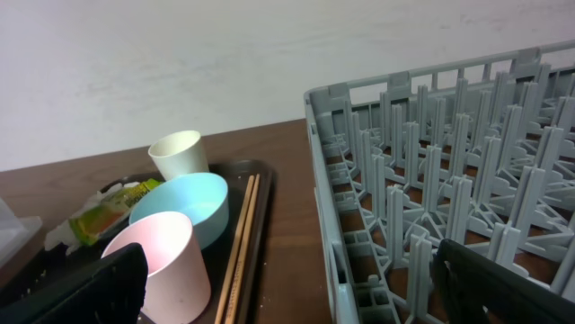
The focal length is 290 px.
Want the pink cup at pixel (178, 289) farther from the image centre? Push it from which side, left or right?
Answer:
Right
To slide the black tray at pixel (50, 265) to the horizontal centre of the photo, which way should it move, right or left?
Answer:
Right
